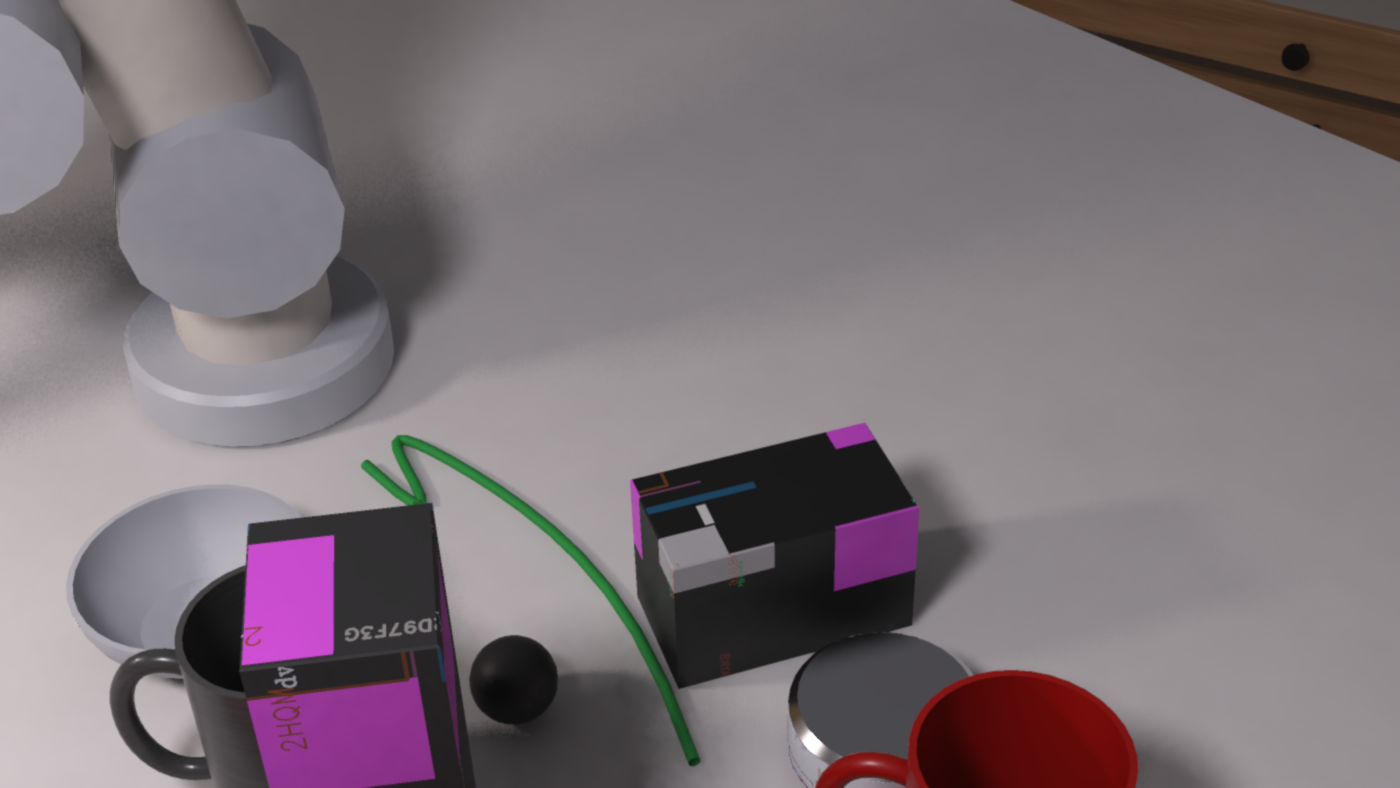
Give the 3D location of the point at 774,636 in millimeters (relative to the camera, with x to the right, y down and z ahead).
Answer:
(34, 111, 886)

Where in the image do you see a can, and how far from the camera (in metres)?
(863, 700), 0.833 metres

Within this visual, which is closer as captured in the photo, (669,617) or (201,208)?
(669,617)

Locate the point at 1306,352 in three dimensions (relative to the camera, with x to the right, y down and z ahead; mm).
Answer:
(335, -23, 1067)

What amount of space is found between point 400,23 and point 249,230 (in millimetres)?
469

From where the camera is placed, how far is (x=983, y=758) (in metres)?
0.778

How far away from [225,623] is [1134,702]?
0.402 m

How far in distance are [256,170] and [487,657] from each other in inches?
10.54

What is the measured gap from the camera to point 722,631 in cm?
87.3

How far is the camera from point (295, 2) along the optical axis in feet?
4.643

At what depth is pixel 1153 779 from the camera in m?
0.840

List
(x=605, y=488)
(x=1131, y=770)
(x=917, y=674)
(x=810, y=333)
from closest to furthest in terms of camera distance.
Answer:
(x=1131, y=770)
(x=917, y=674)
(x=605, y=488)
(x=810, y=333)

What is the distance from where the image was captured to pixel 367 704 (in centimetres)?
63.5

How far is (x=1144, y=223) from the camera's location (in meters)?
1.168

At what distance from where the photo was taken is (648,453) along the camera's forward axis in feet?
3.333

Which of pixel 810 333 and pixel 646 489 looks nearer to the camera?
pixel 646 489

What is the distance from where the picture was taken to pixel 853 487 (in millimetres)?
876

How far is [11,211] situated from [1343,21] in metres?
1.430
